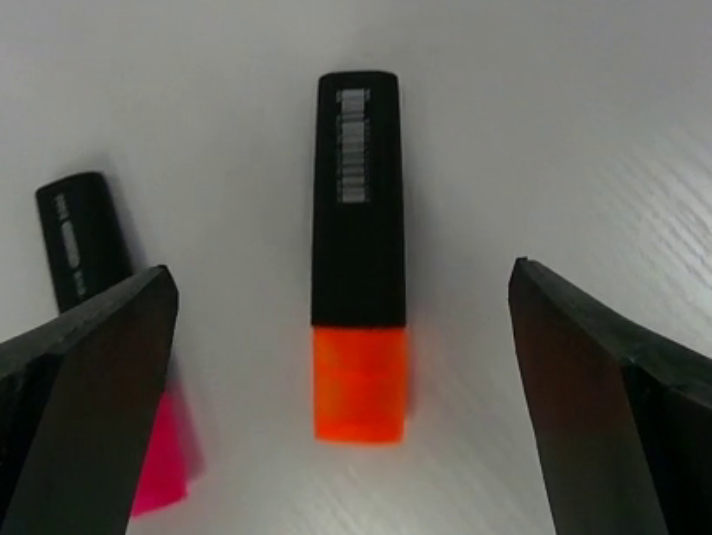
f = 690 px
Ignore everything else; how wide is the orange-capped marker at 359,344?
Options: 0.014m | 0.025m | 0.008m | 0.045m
0.025m
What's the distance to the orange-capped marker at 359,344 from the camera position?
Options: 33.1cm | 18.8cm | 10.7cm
18.8cm
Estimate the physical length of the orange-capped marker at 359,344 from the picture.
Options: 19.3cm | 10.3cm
10.3cm
